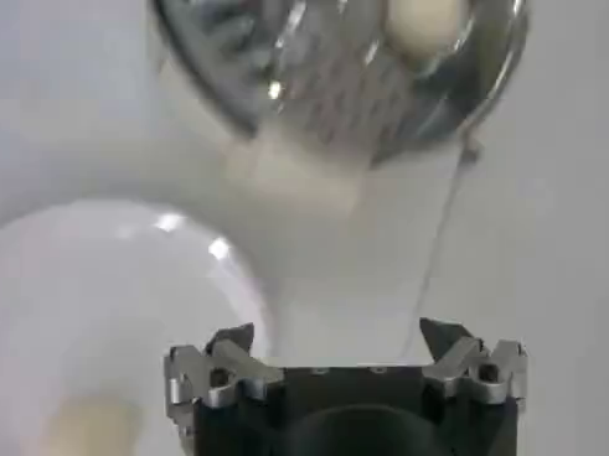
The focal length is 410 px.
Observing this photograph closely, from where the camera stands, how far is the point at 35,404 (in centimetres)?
37.7

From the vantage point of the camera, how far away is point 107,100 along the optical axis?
1.318 ft

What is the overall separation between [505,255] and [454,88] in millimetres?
334

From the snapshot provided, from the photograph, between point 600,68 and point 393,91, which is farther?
point 600,68

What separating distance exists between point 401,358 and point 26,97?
1.671 ft

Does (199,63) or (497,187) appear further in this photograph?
(497,187)

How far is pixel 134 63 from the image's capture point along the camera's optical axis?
411 millimetres

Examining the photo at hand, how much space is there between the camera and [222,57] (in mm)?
298

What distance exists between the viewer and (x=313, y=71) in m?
0.327

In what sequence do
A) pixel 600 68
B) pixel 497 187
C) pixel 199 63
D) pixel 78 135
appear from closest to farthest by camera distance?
1. pixel 199 63
2. pixel 78 135
3. pixel 497 187
4. pixel 600 68

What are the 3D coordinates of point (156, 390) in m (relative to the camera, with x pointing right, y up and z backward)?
(-0.151, -0.167, -0.416)

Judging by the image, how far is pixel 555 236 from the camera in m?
0.607

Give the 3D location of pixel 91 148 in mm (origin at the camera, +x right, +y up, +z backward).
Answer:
(-205, 77, -396)

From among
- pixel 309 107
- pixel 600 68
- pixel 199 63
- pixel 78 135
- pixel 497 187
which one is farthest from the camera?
pixel 600 68

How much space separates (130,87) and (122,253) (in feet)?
0.542

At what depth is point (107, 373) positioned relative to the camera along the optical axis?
0.399 m

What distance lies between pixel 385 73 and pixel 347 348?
0.326 metres

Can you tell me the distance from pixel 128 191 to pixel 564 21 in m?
0.671

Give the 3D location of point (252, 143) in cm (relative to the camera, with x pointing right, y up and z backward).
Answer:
(-3.8, 6.2, -30.0)

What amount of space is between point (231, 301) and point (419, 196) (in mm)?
288

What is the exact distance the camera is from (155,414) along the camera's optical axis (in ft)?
1.364

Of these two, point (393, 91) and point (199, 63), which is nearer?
point (199, 63)

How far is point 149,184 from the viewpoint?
41.7 centimetres
